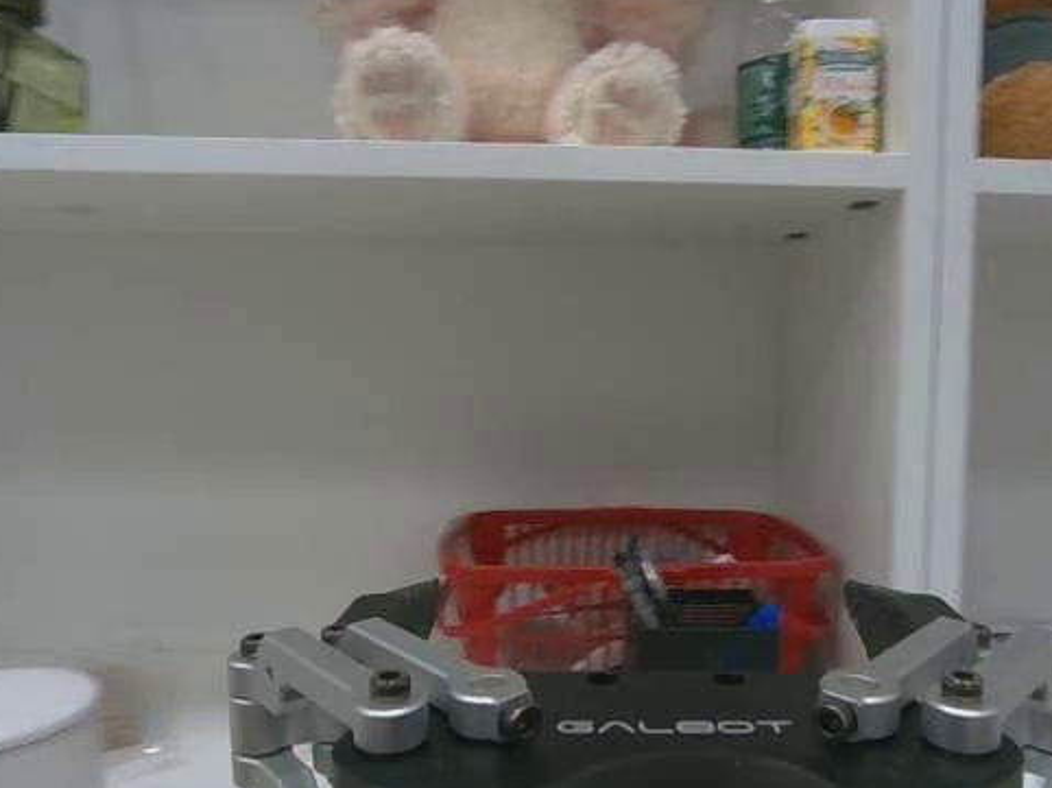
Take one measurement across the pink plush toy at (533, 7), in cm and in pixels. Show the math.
Real size ≈ 24.1 cm
Opposite edges: (321, 7), (706, 7)
Apparent size = 706 - 321 = 385 px
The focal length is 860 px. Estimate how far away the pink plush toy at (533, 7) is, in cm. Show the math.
Distance from the camera = focal length × real size / apparent size = 860 × 24.1 / 385 = 53.8 cm
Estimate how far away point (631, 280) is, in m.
0.676
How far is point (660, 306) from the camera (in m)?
0.679
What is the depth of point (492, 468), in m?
0.681
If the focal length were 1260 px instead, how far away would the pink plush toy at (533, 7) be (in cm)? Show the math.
Distance from the camera = focal length × real size / apparent size = 1260 × 24.1 / 385 = 78.9 cm
